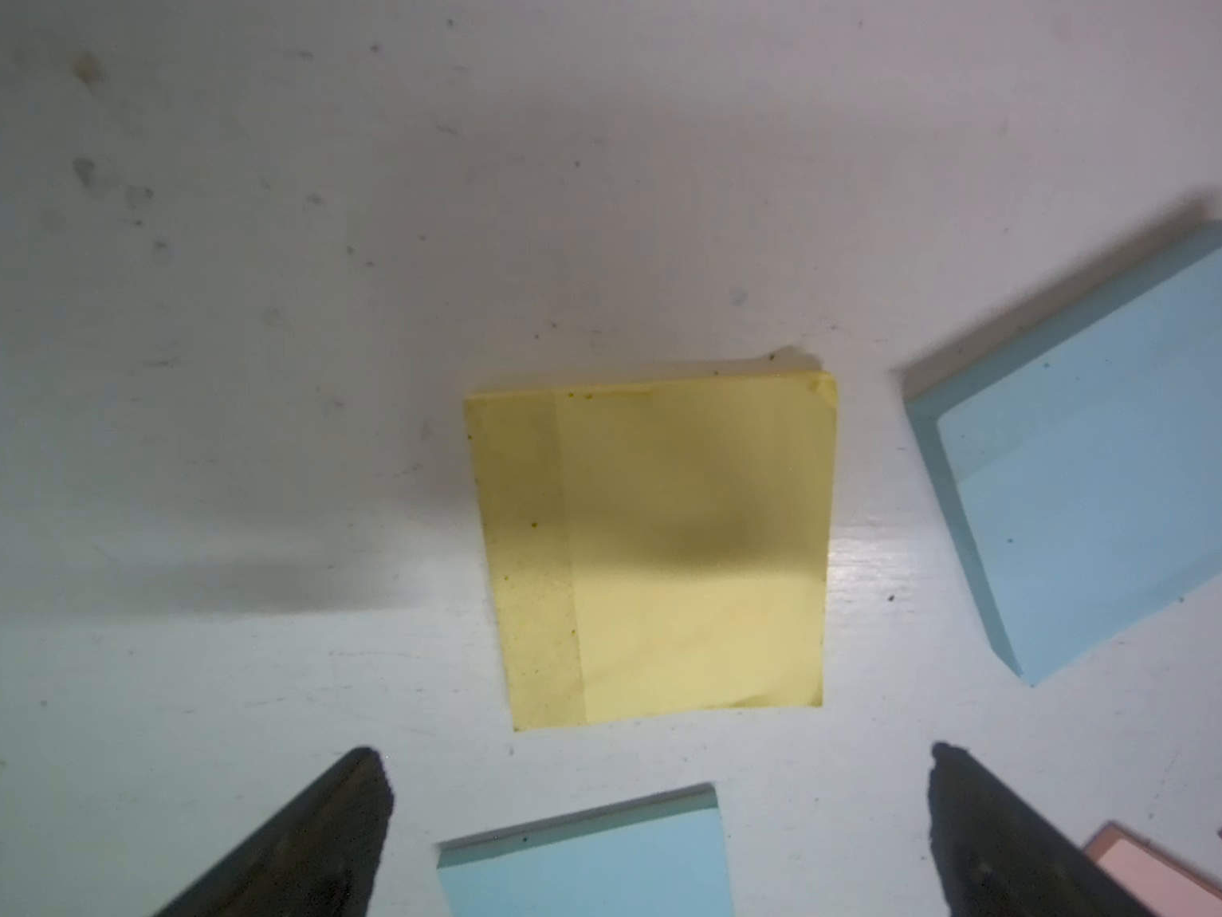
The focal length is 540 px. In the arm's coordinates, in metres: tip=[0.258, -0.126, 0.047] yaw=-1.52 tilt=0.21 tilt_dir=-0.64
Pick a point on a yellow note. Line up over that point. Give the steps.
Yellow note: pixel (657, 547)
Going straight down, the gripper lands at: (649, 646)
Error right in the picture: about 0.002 m
Error up in the picture: about 0.024 m
Picture right, in the arm's axes = (cos(yaw), sin(yaw)) = (cos(-1.52), sin(-1.52)) = (0.051, -0.999)
Picture up, in the arm's axes = (-sin(yaw), cos(yaw)) = (0.999, 0.051)
Move = error right * picture right + error up * picture up = 0.002 * (0.051, -0.999) + 0.024 * (0.999, 0.051) = (0.024, -0.001) m
New position = tip + move = (0.258, -0.126) + (0.024, -0.001) = (0.282, -0.127) m
Distance to move = sqrt(0.024^2 + (-0.001)^2) = 0.024 m
Already lined up (within 0.02 m)? 0.024 >= 0.02, so no
